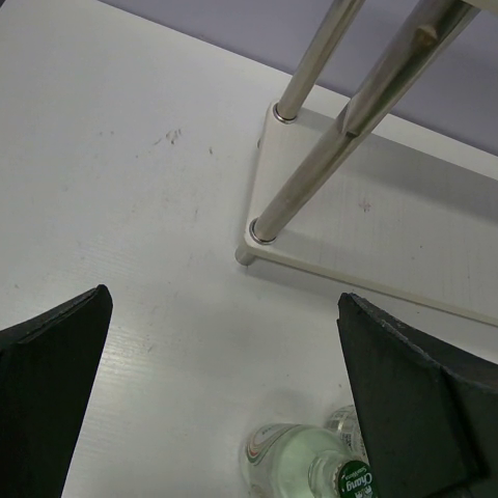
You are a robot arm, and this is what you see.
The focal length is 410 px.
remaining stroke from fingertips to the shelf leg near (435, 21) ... 4.7 inches.
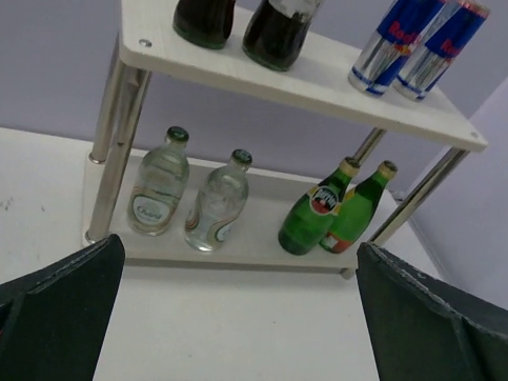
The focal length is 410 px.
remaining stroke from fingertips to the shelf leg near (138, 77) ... 9.8 inches.
